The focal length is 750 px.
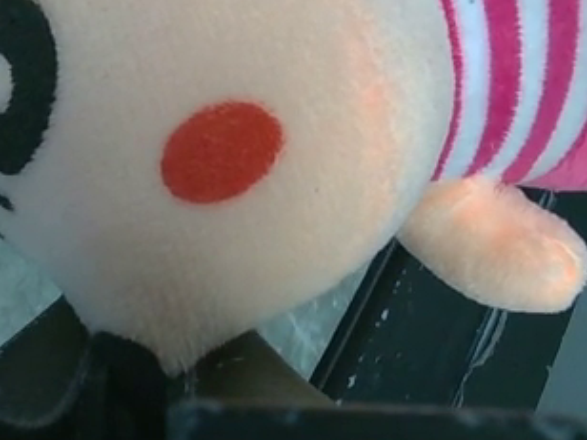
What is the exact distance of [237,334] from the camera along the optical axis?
92 mm

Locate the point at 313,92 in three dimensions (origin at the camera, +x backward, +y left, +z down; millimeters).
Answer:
(-82, -2, -14)

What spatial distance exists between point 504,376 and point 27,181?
387 mm

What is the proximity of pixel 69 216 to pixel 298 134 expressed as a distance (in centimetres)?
2.8

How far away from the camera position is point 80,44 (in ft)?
0.260

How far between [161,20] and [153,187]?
0.019 metres

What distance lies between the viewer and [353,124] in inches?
3.32

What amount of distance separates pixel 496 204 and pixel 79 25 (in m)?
0.089

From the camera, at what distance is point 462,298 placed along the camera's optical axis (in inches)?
16.67

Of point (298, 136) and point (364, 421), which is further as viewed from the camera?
point (298, 136)

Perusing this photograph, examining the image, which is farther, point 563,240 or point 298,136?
point 563,240

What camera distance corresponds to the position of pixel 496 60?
0.117 meters

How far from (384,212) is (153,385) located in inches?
1.30

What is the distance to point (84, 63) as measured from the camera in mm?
80

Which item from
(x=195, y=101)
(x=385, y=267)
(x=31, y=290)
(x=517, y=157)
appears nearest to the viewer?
(x=195, y=101)

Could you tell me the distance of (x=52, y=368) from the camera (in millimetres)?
82

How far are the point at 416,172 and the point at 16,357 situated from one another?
0.171 ft

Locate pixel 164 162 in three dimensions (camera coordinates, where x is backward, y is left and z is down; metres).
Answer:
(-0.082, 0.014, -0.006)

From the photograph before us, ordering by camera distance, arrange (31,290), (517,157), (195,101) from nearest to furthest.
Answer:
(195,101) → (517,157) → (31,290)

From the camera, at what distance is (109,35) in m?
0.079

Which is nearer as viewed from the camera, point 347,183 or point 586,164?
point 347,183

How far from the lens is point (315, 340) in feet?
1.232

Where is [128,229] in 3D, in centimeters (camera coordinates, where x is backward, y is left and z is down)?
(-8.5, 1.9, 0.1)
